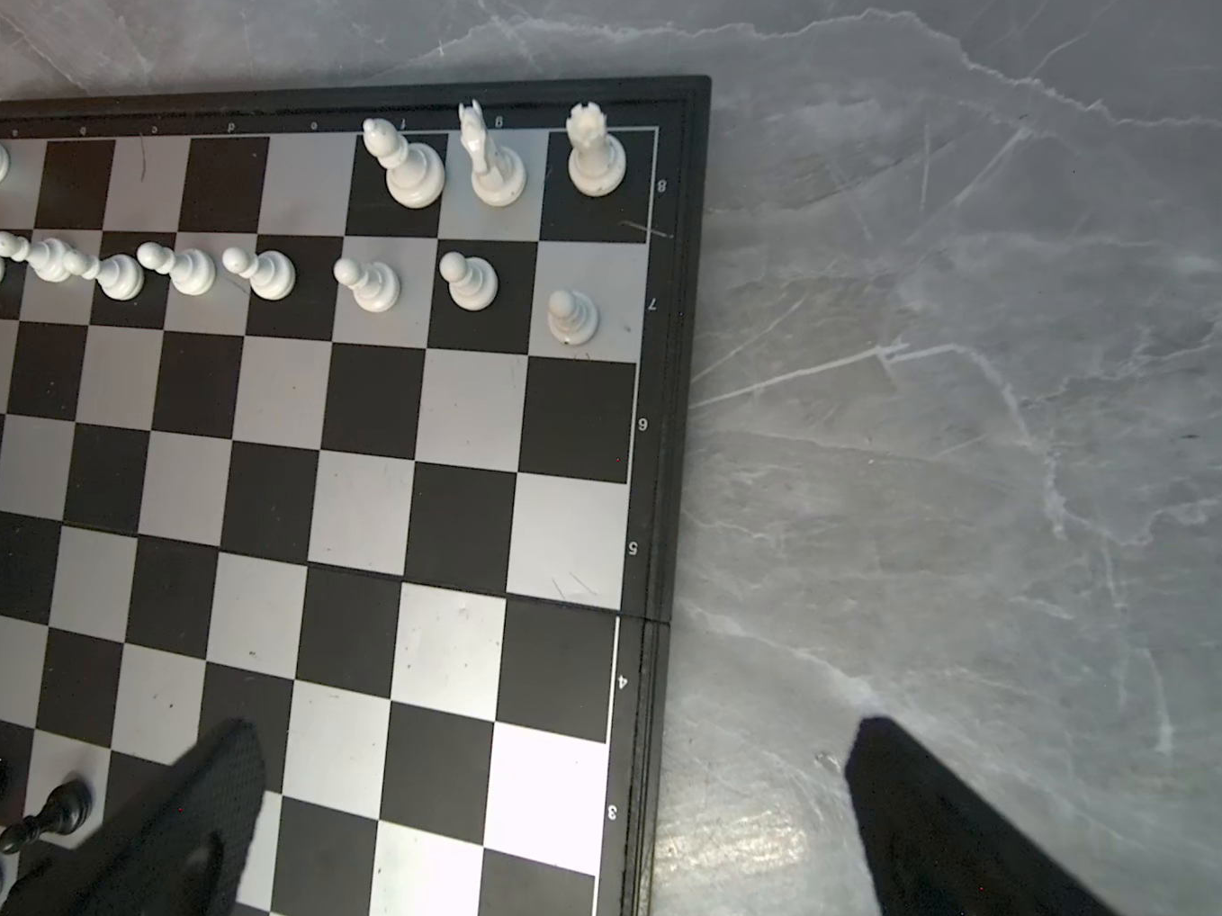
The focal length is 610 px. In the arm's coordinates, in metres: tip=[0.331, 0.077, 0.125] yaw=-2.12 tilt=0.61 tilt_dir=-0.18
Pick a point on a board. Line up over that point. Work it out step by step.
Board: at (269, 460)
Spot straight below the gripper: (621, 610)
Gap right in the image: about -0.124 m
Gap up in the image: about 0.043 m
Image right, in the arm's axes = (cos(yaw), sin(yaw)) = (cos(-2.12), sin(-2.12)) = (-0.522, -0.853)
Image up, in the arm's axes = (-sin(yaw), cos(yaw)) = (0.853, -0.522)
Move = gap right * image right + gap up * image up = -0.124 * (-0.522, -0.853) + 0.043 * (0.853, -0.522) = (0.101, 0.083) m
Target = tip + move = (0.331, 0.077) + (0.101, 0.083) = (0.432, 0.160) m
Distance to move = sqrt(0.101^2 + 0.083^2) = 0.131 m
Lined up before the move (within 0.02 m)? 0.131 >= 0.02, so no
